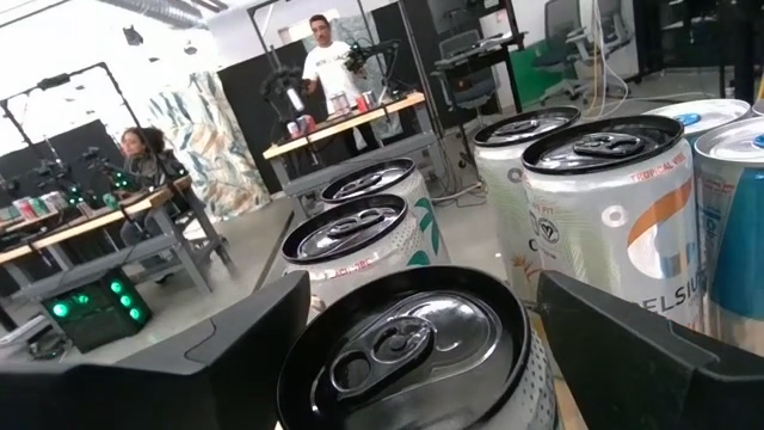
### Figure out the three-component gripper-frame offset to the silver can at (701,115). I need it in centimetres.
14.6cm to the right; 3.9cm up; 10.0cm forward

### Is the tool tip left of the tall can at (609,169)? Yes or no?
yes

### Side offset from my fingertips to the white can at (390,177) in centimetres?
0.8cm to the left

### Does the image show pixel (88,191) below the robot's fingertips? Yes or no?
no

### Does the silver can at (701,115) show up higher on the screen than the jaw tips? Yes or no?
yes

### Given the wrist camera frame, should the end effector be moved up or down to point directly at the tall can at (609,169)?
up

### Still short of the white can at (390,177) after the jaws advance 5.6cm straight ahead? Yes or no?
yes

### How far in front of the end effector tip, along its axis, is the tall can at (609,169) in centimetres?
2.8cm

